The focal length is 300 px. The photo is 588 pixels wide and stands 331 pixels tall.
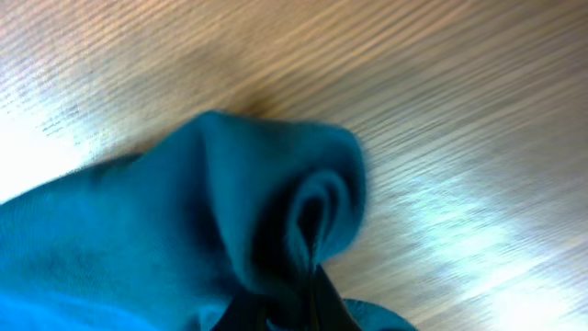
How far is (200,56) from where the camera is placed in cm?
11.2

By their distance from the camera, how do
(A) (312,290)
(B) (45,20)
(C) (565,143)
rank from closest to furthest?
(A) (312,290), (B) (45,20), (C) (565,143)

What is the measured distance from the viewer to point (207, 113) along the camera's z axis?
0.382 feet

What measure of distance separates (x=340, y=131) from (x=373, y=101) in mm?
18

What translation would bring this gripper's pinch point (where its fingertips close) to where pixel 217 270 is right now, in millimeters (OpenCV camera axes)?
(-31, 10, 30)

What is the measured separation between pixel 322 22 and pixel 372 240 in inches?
3.78

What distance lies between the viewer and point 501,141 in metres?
0.13

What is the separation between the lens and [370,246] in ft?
0.46

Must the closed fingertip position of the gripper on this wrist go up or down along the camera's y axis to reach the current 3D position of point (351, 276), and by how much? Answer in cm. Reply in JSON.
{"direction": "down", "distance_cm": 1.9}

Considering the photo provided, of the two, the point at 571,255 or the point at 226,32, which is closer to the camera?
the point at 226,32

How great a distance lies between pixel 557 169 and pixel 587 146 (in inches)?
0.62

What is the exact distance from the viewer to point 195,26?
0.11 metres

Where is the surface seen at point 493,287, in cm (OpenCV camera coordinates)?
(10.3, 6.3, 15.0)

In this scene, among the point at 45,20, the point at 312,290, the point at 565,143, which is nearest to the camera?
the point at 312,290

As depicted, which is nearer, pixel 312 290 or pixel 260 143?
pixel 312 290

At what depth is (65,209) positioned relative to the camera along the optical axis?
0.384 ft

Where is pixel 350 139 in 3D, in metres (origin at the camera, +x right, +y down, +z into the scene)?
(0.025, -0.010, 0.124)

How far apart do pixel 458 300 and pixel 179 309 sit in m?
0.14

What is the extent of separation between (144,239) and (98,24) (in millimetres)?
83

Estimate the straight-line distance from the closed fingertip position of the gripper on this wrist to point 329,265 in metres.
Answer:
0.05

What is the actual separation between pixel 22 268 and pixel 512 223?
21.7 cm

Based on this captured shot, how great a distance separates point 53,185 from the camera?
4.64 inches

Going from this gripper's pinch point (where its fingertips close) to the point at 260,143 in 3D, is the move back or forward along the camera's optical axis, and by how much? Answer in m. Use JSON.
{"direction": "forward", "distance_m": 0.018}

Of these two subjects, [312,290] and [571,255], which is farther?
[571,255]

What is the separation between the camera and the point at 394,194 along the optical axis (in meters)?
0.13

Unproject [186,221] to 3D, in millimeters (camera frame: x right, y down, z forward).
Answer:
(-42, 23, 120)

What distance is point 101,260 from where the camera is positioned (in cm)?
12.2
